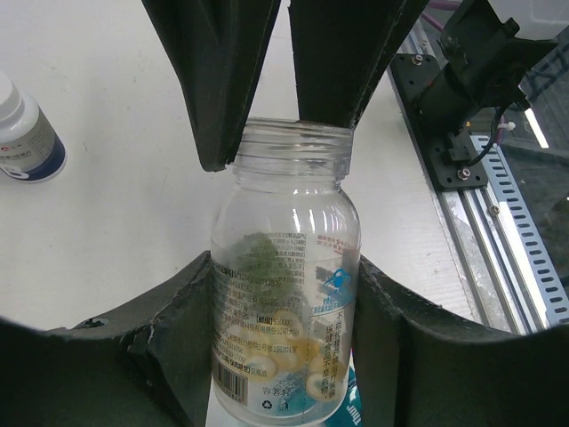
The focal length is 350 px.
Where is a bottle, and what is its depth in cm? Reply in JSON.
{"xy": [285, 235], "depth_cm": 9.7}
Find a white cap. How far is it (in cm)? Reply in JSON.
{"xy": [11, 100], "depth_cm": 23.1}
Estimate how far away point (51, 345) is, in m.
0.044
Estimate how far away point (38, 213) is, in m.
0.286
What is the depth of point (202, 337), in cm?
11.0
